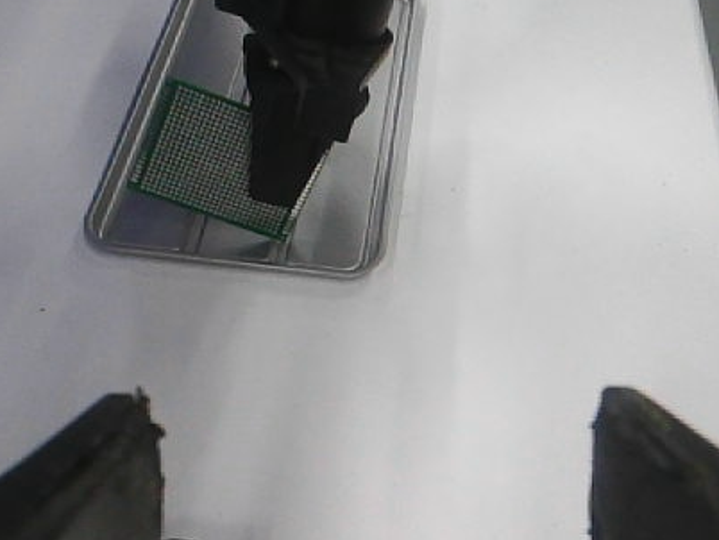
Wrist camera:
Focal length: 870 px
From where this photo was taken, how far away is point column 183, row 349?
Options: 263 centimeters | 74 centimeters | 140 centimeters | 39 centimeters

39 centimeters

From where this photo was taken, how far away is point column 126, row 539?
Options: 10 centimeters | 15 centimeters

10 centimeters

From where this photo was taken, how far away is point column 65, row 435?
Options: 19 centimeters | 10 centimeters

10 centimeters

From where this photo was taken, how far away is point column 548, row 27?
Options: 53 centimeters | 26 centimeters

53 centimeters

From where this photo was taken, how far away is point column 648, row 92?
Options: 50 centimeters | 74 centimeters

50 centimeters

From where this photo was taken, how far away is point column 360, row 13?
Options: 33 centimeters | 17 centimeters | 9 centimeters | 5 centimeters

33 centimeters

Estimate the camera's range to point column 34, row 515.
Options: 17 centimeters | 12 centimeters | 8 centimeters | 24 centimeters

8 centimeters

